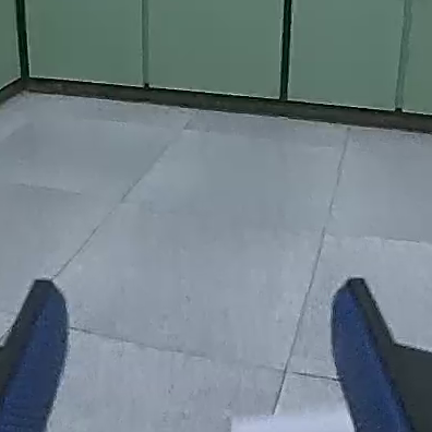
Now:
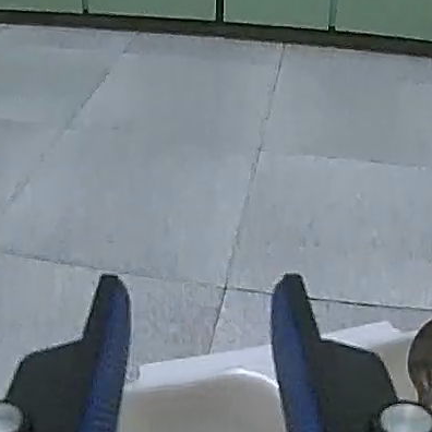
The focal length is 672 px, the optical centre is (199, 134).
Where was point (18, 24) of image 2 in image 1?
[76, 96]
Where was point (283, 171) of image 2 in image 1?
[348, 253]
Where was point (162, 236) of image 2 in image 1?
[219, 315]
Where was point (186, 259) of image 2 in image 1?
[244, 340]
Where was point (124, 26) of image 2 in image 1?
[185, 103]
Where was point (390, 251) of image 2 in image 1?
out of view
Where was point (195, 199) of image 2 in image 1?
[256, 278]
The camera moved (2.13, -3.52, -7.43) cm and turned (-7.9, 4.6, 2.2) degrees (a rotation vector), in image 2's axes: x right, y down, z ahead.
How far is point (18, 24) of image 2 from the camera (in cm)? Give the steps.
In image 1: (76, 96)
Lens distortion: too large to triangulate
Depth ~ 231.0 cm
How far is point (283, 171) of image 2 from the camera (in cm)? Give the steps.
In image 1: (348, 253)
Lens distortion: too large to triangulate
Depth ~ 149.8 cm
